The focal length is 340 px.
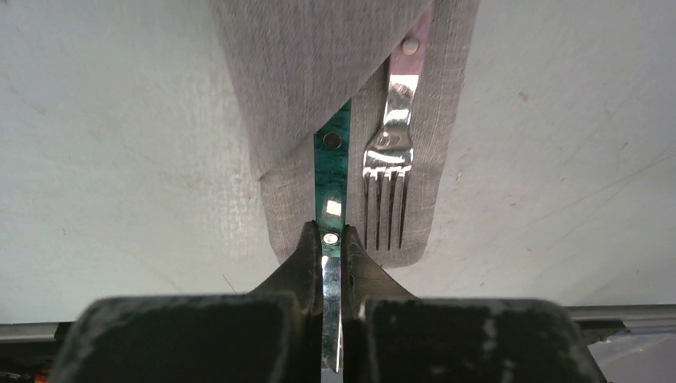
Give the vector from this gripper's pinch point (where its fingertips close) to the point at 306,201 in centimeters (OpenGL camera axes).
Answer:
(-1.4, 1.4, -1.3)

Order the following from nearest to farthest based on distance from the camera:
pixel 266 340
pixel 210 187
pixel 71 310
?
pixel 266 340 → pixel 210 187 → pixel 71 310

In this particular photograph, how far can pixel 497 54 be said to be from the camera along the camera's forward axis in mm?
146

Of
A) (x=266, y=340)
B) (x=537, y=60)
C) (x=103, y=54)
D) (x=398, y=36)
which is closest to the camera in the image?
(x=266, y=340)

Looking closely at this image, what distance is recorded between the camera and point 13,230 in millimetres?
183

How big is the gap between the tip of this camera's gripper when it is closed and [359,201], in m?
0.032

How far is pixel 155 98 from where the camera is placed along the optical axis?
0.139 meters

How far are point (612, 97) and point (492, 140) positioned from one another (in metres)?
0.062

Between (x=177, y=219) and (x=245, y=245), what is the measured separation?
0.150 ft

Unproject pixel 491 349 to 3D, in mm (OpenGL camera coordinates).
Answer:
(14, -14, -31)

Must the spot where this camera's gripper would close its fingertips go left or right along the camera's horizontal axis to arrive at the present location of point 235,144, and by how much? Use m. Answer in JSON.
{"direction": "left", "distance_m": 0.048}

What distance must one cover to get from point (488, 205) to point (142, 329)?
0.750ft

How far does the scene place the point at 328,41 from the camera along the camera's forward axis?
0.098 meters

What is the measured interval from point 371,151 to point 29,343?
1.055 feet

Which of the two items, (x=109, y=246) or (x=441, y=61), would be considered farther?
(x=109, y=246)

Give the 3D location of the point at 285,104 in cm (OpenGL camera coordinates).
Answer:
(-1.8, 2.9, -11.2)

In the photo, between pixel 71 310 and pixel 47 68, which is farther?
pixel 71 310

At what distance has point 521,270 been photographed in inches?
12.19

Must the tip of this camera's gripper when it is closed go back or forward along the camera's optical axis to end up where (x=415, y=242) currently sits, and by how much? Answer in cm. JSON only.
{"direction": "forward", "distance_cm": 4.6}

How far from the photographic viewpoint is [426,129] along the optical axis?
0.486ft

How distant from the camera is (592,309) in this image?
1.388ft

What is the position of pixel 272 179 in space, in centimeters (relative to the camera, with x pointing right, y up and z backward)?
(-3.0, 0.6, -15.0)

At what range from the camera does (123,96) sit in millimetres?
137

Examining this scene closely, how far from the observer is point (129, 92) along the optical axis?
0.446 ft

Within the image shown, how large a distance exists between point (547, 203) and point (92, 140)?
0.881 ft

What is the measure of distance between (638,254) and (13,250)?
1.592 ft

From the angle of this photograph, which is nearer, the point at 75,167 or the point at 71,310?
the point at 75,167
